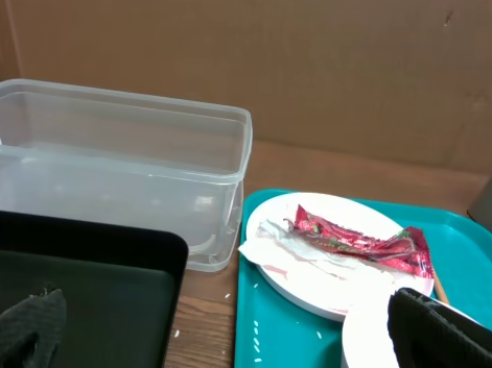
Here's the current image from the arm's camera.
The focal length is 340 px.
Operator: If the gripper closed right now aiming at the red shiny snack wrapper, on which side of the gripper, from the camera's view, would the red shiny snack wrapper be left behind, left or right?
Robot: right
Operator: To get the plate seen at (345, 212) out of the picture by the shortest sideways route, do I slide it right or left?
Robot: right
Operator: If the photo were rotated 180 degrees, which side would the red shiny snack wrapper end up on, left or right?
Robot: left
